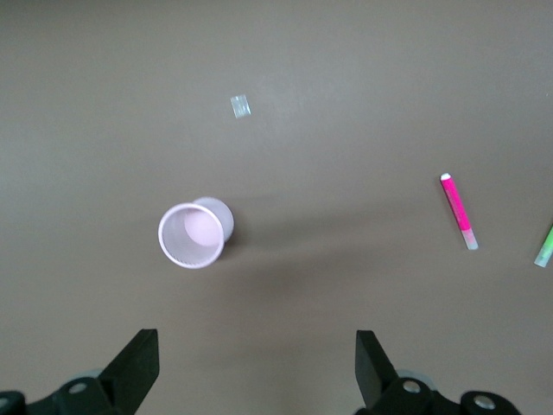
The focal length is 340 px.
Let me know the depth of the pink marker near 458,210. In millimetres, please. No need to be exact. Digits only.
Answer: 527
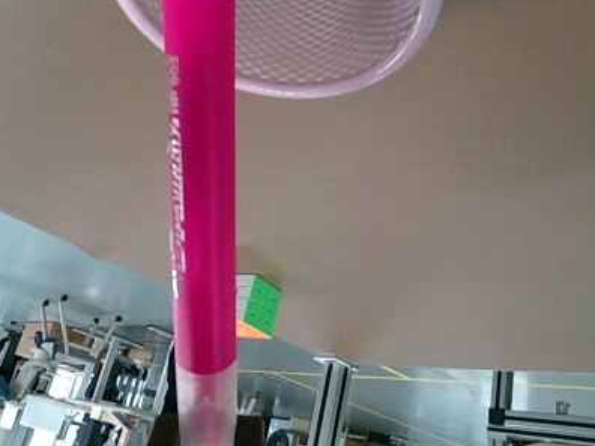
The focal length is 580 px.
Let me know the depth of the pink marker near 197,176. In millimetres, please. No need to be exact. Digits only.
Answer: 115
